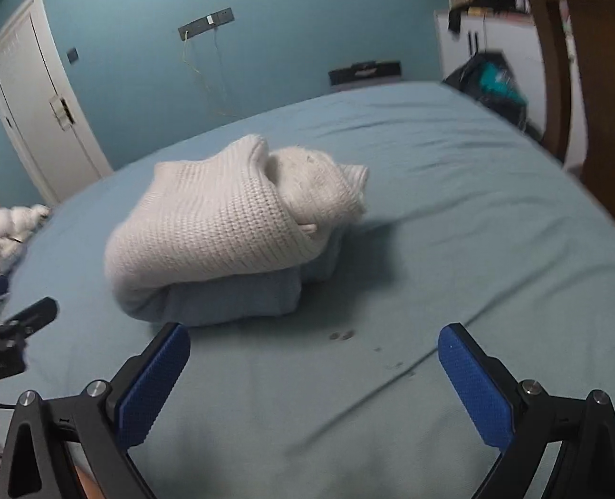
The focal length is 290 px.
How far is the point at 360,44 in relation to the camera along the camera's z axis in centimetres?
137.1

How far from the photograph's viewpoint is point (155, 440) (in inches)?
8.96

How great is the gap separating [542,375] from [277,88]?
1.823 m

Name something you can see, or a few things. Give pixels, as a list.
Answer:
- light blue folded garment [237, 299]

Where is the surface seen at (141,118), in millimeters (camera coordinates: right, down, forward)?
(-1167, -901, 1630)

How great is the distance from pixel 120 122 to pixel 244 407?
7.106ft

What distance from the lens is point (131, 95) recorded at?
1503 mm

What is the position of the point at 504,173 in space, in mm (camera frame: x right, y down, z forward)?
(330, -126, 393)

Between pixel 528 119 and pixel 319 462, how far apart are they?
1204 mm

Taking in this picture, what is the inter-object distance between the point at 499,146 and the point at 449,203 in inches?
9.26

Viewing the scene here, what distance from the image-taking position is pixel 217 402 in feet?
0.832

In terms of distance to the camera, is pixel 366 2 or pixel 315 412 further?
pixel 366 2

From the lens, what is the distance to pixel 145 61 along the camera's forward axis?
1359 millimetres

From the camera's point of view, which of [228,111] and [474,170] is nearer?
[474,170]

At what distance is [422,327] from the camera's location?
268mm

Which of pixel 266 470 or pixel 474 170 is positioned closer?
pixel 266 470

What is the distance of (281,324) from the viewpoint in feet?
1.002

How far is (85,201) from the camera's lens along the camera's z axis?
809 millimetres
